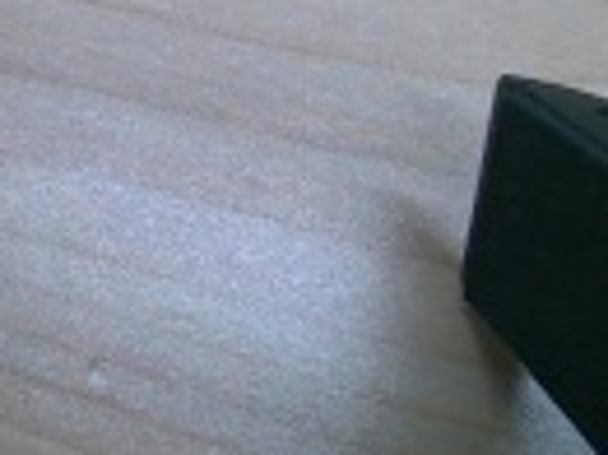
The point at (573,136) — depth? Report lengths in centimetres.
about 8.6 cm

Assess if the point at (568,410) is at a larger distance from the camera than the point at (364,415).
nope

In this picture, how far from the camera is the point at (192,322)? Report lengths in centimetres.
about 11.1 cm

Camera-to-point at (494,30) range? Report lengths in centimetres.
about 13.2 cm

Let me check the distance from the point at (67,434) to the point at (568,410). Report lengths in centimetres.
about 4.7 cm

Depth reading at the point at (271,383)? Report lengths in centimetres.
about 11.2 cm

Where along the depth axis is the point at (67,434), counting from the camera? Report lengths in centimetres.
about 10.4 cm

